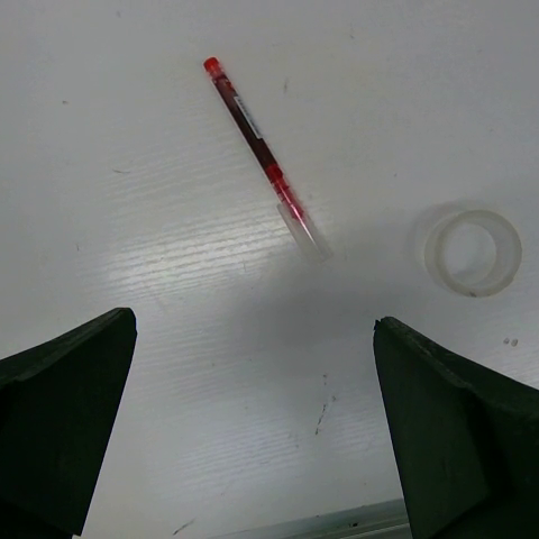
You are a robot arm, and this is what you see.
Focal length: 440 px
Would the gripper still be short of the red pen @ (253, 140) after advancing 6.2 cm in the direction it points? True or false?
True.
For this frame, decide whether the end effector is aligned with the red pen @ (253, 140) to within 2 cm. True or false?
False.
